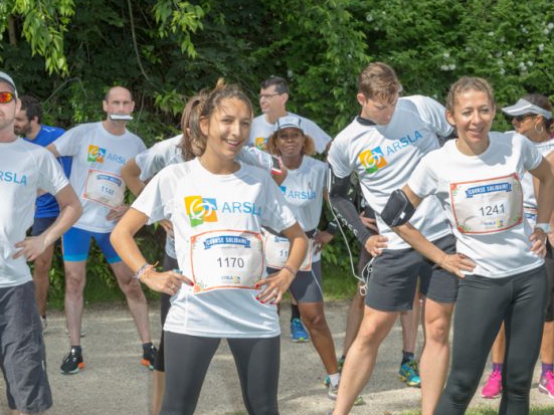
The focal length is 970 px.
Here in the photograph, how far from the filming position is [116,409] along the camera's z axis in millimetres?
6655

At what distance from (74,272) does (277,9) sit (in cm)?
540

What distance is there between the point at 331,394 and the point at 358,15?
702 cm

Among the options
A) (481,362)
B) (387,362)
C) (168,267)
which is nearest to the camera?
(481,362)

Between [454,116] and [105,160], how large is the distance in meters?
3.89

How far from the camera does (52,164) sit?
5.18m

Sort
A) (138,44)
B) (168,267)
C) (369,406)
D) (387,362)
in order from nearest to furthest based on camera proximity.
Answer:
(168,267)
(369,406)
(387,362)
(138,44)

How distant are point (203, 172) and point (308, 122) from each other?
4123 mm

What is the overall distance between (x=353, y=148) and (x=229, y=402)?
6.98 ft

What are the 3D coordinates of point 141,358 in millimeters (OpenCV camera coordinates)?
(-1142, 1269, 8103)

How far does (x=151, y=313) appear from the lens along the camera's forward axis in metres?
10.2

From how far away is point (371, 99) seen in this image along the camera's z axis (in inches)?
231

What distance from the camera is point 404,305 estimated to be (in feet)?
19.4

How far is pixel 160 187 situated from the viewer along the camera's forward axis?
14.2 ft

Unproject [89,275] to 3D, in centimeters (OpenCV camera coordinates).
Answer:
(-213, 78, 1097)

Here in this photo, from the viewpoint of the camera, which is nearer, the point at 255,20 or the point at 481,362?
the point at 481,362

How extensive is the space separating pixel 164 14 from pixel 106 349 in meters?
3.35

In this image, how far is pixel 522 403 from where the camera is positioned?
485cm

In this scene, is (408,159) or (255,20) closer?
(408,159)

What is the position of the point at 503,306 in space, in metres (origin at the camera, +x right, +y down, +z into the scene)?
(1.10, 0.49, 4.76)

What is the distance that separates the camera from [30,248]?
16.4 ft

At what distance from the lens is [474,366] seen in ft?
15.8

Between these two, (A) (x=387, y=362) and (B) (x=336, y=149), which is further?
(A) (x=387, y=362)
